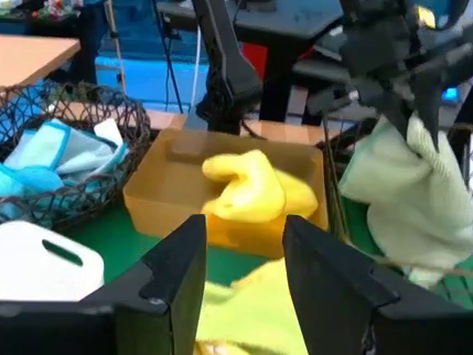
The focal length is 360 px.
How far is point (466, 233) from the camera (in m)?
0.356
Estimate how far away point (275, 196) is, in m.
0.399
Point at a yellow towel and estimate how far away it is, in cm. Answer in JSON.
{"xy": [248, 334], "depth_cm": 29.9}
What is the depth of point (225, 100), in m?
0.539
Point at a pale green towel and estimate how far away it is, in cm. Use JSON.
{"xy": [402, 178], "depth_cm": 34.6}
